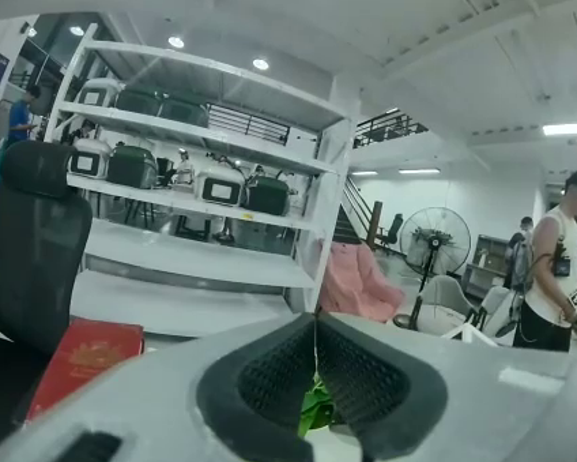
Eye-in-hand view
Q1. Need depth of pixel (447, 191) from the camera.
[A] 2.48 m
[B] 3.91 m
[C] 6.15 m
[D] 1.58 m
A1. [B]

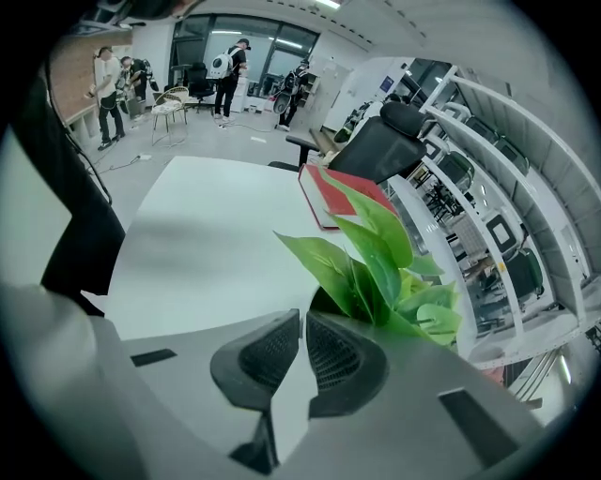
Q2. Need depth of pixel (301, 124) from the camera.
[A] 3.03 m
[B] 1.53 m
A2. [A]

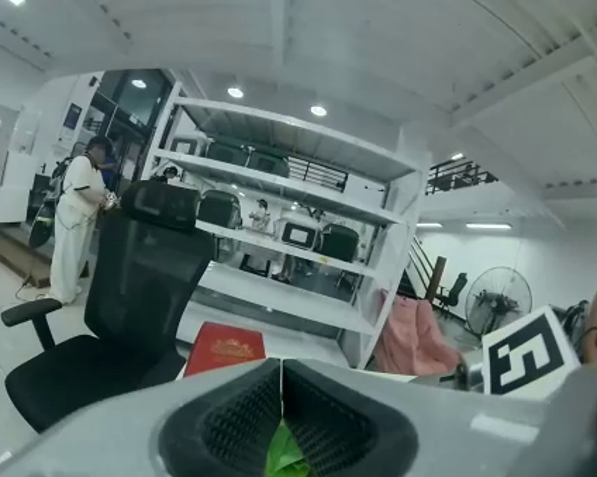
Q3. Need depth of pixel (126, 169) from the camera.
[A] 4.53 m
[B] 7.06 m
A3. [A]

